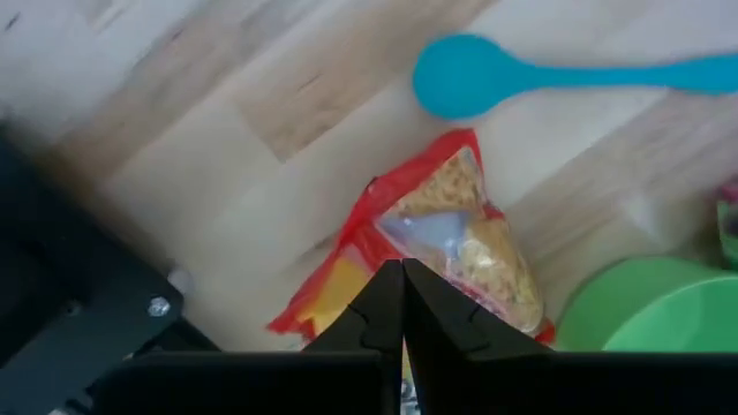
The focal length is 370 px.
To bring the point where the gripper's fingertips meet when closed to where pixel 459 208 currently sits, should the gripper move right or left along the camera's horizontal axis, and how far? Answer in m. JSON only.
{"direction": "right", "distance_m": 0.028}

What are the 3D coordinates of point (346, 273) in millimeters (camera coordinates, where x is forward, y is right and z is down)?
(144, -10, 24)

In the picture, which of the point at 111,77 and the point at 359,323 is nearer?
the point at 359,323

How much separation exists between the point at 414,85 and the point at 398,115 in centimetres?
2.4

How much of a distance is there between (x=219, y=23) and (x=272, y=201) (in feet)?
0.267

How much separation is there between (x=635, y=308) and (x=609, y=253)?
1.88 inches

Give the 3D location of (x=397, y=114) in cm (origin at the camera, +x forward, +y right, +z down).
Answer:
(17.8, 1.2, -4.6)

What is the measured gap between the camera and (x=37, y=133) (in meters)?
0.163

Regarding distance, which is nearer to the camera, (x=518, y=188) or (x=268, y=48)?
(x=268, y=48)

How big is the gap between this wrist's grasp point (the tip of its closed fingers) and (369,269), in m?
0.039

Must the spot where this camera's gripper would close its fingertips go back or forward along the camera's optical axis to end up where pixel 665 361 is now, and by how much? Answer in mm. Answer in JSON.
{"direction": "back", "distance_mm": 74}

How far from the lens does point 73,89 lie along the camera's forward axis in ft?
0.519

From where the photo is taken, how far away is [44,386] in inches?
6.95

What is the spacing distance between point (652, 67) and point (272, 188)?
19.6cm

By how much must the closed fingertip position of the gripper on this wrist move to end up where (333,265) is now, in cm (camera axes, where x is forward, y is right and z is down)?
(3.7, -2.5, 0.2)

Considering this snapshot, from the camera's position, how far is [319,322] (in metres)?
0.138

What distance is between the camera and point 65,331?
16.3 centimetres

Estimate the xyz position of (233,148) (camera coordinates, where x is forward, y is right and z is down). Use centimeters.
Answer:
(17.5, -6.5, -2.9)

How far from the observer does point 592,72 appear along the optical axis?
0.577ft

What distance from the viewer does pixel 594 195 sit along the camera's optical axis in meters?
0.206

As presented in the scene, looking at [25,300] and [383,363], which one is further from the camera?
[25,300]

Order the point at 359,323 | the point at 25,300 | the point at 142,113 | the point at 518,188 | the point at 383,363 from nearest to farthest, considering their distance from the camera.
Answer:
the point at 383,363
the point at 359,323
the point at 25,300
the point at 142,113
the point at 518,188

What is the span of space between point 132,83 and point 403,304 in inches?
6.16

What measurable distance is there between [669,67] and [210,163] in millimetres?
228

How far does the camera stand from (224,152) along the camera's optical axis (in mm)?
175

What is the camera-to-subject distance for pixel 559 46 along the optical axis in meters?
0.175

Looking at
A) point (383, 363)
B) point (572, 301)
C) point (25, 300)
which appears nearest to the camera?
point (383, 363)
